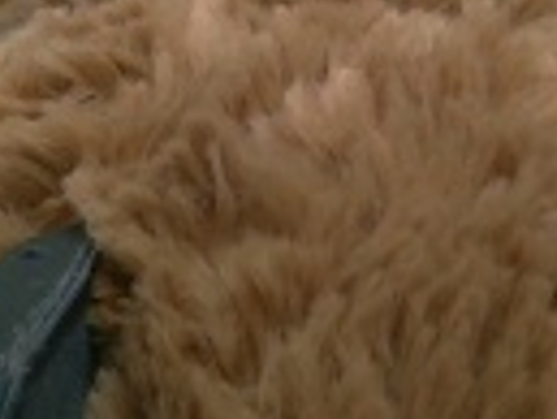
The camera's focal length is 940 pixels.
[INFO] measured depth of the surface at [287, 287]: 8.0 cm
[INFO] measured depth of the surface at [485, 161]: 8.4 cm
[INFO] measured depth of the surface at [382, 149]: 8.4 cm
